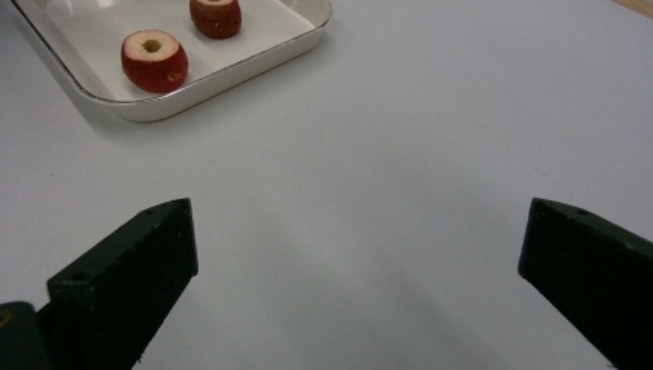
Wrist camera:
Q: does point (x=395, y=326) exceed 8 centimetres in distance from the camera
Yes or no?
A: yes
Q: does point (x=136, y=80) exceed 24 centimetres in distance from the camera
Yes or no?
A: no
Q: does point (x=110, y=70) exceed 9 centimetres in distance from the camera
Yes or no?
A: yes
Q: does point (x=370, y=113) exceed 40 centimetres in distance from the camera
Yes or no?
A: no
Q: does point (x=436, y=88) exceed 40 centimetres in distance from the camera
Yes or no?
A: no
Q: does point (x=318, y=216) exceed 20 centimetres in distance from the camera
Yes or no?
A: no
